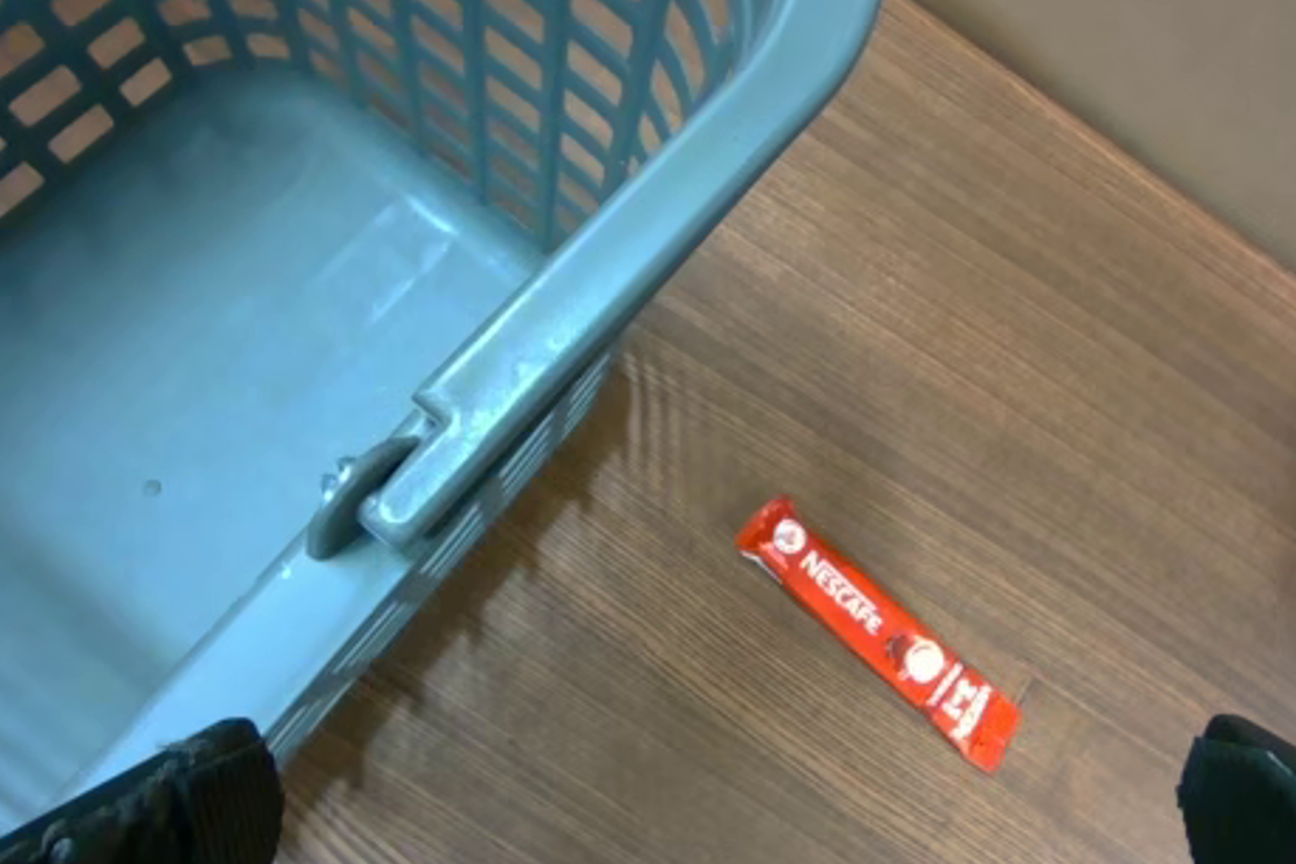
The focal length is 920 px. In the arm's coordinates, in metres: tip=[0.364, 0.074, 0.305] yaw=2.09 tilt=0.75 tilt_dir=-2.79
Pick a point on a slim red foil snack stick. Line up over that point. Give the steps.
Slim red foil snack stick: at (969, 710)
Going straight down, the gripper lands at: (619, 720)
Gap right in the picture ~ 0.158 m
Gap up in the picture ~ 0.006 m
Picture right, in the arm's axes = (cos(yaw), sin(yaw)) = (cos(2.09), sin(2.09)) = (-0.496, 0.868)
Picture up, in the arm's axes = (-sin(yaw), cos(yaw)) = (-0.868, -0.496)
Move = gap right * picture right + gap up * picture up = 0.158 * (-0.496, 0.868) + 0.006 * (-0.868, -0.496) = (-0.084, 0.134) m
Target = tip + move = (0.364, 0.074) + (-0.084, 0.134) = (0.280, 0.208) m
Length of the move = sqrt((-0.084)**2 + 0.134**2) = 0.158 m
Lined up before moving (within 0.02 m)? 0.158 >= 0.02, so no
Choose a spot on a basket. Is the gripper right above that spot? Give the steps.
Basket: at (278, 187)
Going straight down, the gripper lands at: (619, 720)
Gap right in the picture ~ -0.163 m
Gap up in the picture ~ 0.225 m
Picture right, in the arm's axes = (cos(yaw), sin(yaw)) = (cos(2.09), sin(2.09)) = (-0.496, 0.868)
Picture up, in the arm's axes = (-sin(yaw), cos(yaw)) = (-0.868, -0.496)
Move = gap right * picture right + gap up * picture up = -0.163 * (-0.496, 0.868) + 0.225 * (-0.868, -0.496) = (-0.114, -0.253) m
Target = tip + move = (0.364, 0.074) + (-0.114, -0.253) = (0.250, -0.179) m
Length of the move = sqrt((-0.114)**2 + (-0.253)**2) = 0.277 m
Lined up (within 0.02 m)? 0.277 >= 0.02, so no
